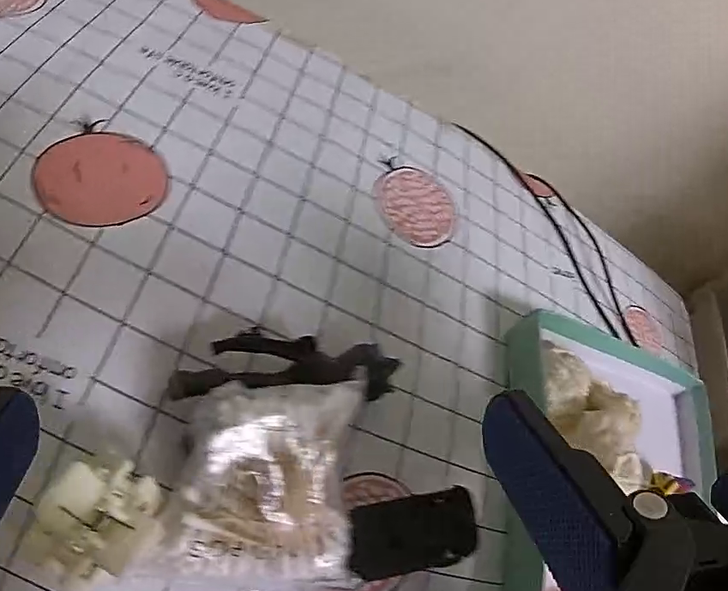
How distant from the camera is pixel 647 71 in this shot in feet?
1.375

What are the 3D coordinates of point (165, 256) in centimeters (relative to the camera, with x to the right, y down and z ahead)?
(-9.5, -1.8, 23.9)

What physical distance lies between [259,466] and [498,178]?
33.4 centimetres

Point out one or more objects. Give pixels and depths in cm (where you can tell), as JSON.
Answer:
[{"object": "teal-rimmed tray", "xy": [521, 587], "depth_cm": 23.8}, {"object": "black clip", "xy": [418, 532], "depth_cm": 20.7}, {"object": "cream clip", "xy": [93, 515], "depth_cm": 13.7}, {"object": "black cable", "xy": [561, 233]}]

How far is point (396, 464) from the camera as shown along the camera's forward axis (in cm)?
25.5

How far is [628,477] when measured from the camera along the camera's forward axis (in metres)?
0.294

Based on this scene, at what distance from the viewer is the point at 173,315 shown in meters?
0.228

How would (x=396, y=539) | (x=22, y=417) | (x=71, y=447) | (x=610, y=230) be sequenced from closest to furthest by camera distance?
(x=22, y=417), (x=71, y=447), (x=396, y=539), (x=610, y=230)

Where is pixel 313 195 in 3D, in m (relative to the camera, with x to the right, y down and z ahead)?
(-0.030, -0.059, 0.308)

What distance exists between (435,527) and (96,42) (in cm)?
33.5

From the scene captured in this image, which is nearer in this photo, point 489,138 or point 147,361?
point 147,361

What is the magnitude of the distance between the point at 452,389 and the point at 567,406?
74 mm

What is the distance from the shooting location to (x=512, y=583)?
0.246 m

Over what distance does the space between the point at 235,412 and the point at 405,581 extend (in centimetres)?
13.2

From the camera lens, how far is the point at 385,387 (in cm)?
24.1

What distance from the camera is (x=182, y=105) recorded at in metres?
0.288

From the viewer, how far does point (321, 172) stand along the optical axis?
1.055ft
